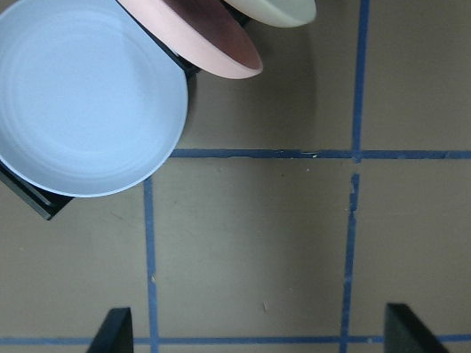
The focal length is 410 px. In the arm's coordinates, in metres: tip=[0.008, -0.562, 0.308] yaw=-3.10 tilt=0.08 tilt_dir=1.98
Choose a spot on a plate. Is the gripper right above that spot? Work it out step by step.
Plate: pixel (79, 99)
Where the gripper would land: (227, 167)
Offset right in the picture ≈ -0.155 m
Offset up in the picture ≈ 0.081 m
Picture right, in the arm's axes = (cos(yaw), sin(yaw)) = (cos(-3.10), sin(-3.10)) = (-0.999, -0.042)
Picture up, in the arm's axes = (-sin(yaw), cos(yaw)) = (0.042, -0.999)
Move = offset right × picture right + offset up × picture up = -0.155 × (-0.999, -0.042) + 0.081 × (0.042, -0.999) = (0.158, -0.074) m
Target = tip + move = (0.008, -0.562) + (0.158, -0.074) = (0.166, -0.636) m
Length of the move = √(0.158² + (-0.074)²) = 0.174 m
Lined up (within 0.02 m)? 0.174 ≥ 0.02, so no
